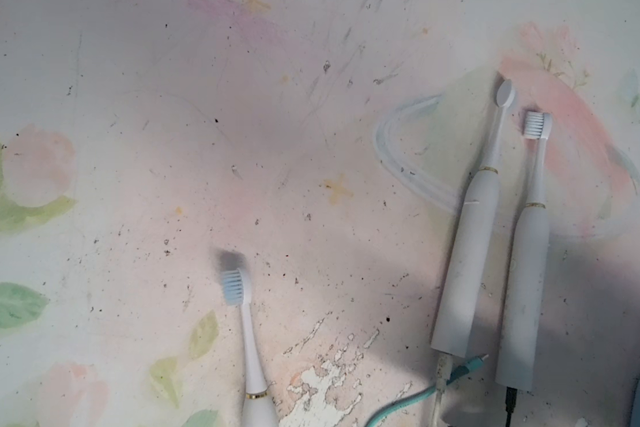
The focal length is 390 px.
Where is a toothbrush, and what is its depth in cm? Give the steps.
Location: (483, 192)
Endpoints: (447, 353), (503, 81)
Apparent size = sqrt((503 - 447)^2 + (353 - 81)^2) = 278 px
Physical size: about 21.6 cm
Distance = focal length * physical size / apparent size = 390 * 21.6 / 278 = 30.3 cm
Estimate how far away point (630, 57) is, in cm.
36.6
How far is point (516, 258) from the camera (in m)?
0.310
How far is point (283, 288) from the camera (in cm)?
26.9
